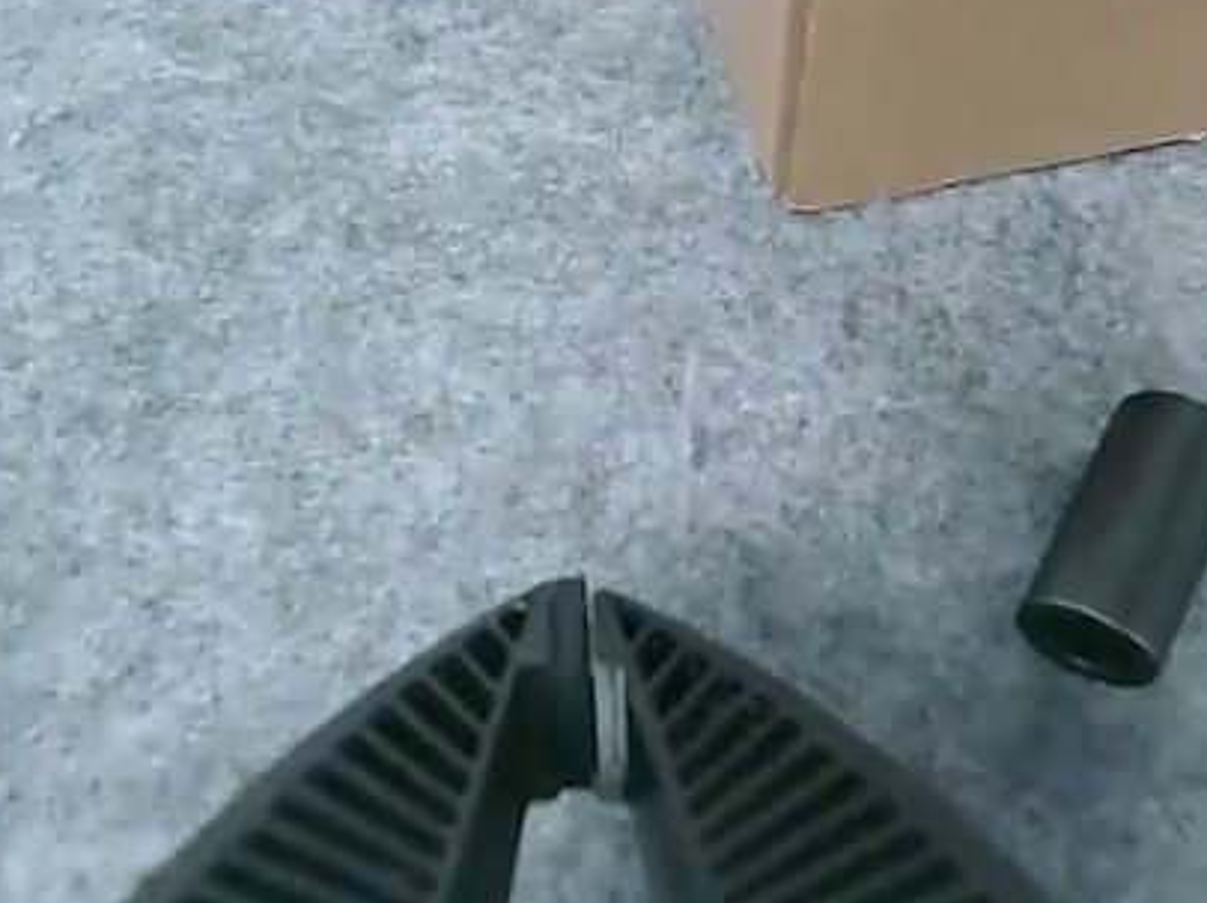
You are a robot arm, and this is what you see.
(1) Next: overall length of the loose sleeve.
Solution: about 3.8 cm
